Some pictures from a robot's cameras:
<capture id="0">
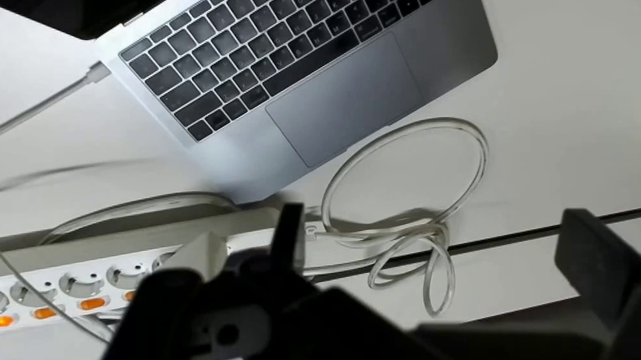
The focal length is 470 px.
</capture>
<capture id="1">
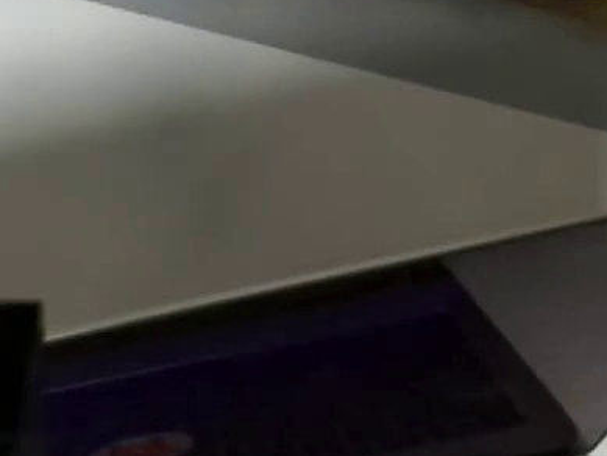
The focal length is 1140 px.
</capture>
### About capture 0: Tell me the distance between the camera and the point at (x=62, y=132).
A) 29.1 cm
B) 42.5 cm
B

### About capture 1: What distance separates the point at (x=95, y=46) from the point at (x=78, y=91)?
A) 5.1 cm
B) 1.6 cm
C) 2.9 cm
B

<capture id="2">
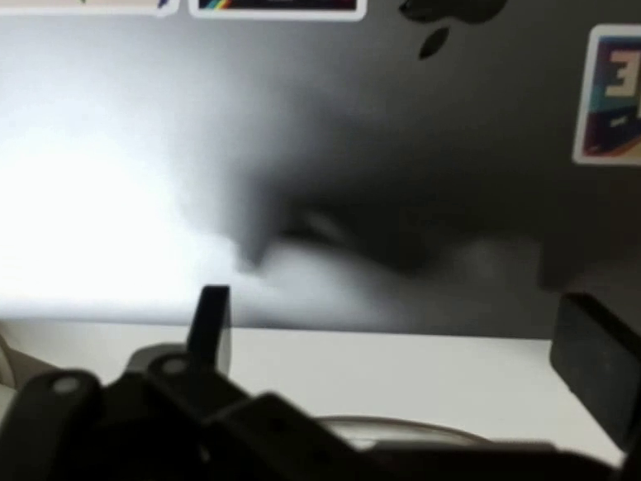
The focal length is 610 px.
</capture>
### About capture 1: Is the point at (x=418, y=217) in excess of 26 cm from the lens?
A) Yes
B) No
A

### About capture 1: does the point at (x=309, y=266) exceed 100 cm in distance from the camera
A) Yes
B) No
B

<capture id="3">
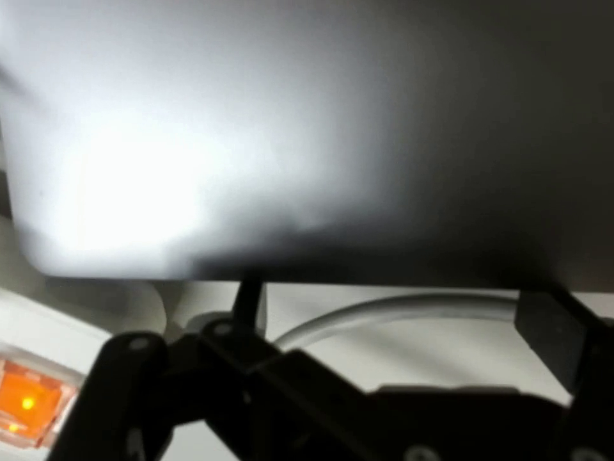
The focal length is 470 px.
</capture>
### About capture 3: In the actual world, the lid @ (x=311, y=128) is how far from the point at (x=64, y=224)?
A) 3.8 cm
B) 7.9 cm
B

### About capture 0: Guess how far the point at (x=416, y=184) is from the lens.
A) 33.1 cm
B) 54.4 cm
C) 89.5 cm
B

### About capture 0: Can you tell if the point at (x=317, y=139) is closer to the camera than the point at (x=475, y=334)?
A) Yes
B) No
B

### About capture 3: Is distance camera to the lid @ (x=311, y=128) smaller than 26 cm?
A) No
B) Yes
B

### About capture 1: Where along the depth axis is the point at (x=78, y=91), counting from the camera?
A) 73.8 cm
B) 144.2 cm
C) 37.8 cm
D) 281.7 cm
C

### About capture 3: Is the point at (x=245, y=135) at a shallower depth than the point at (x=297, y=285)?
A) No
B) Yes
B

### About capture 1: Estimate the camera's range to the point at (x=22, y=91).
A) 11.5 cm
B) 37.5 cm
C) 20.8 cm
B

